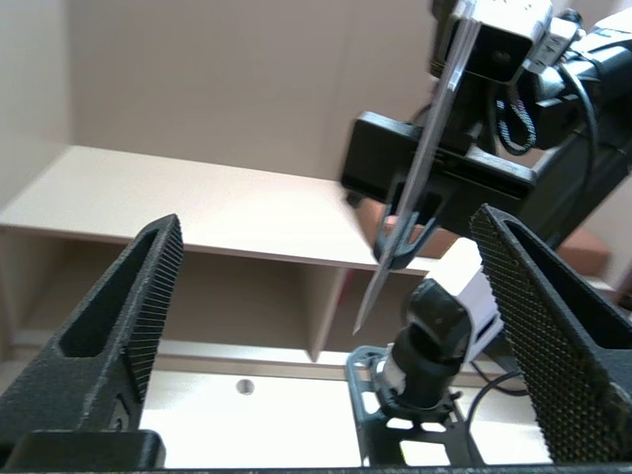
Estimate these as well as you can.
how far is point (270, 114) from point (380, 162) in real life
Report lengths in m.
About 1.00 meters.
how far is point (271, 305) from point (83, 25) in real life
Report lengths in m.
About 0.94 meters.
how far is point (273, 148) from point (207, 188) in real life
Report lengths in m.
About 0.26 meters.
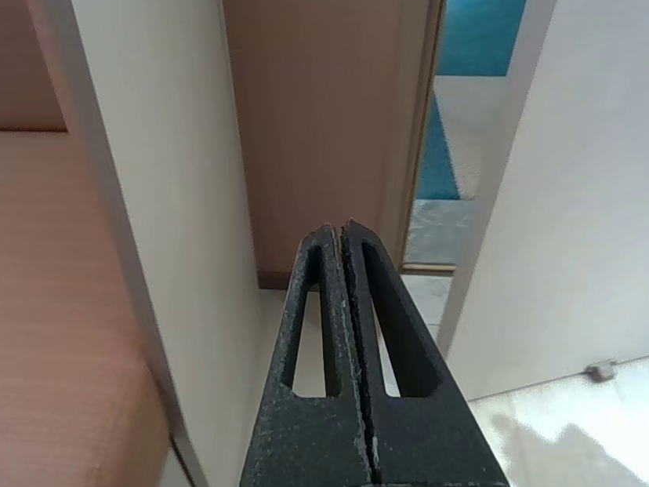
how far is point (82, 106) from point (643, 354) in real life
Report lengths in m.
About 1.04 meters.
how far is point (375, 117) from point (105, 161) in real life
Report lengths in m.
About 0.59 meters.
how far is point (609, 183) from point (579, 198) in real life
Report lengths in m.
About 0.04 meters.
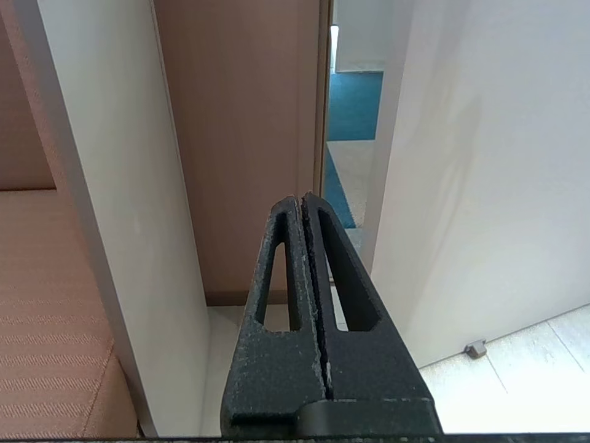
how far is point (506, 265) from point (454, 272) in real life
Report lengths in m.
About 0.14 meters.
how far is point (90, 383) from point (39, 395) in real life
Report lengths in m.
About 0.05 meters.
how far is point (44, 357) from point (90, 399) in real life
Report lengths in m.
About 0.09 meters.
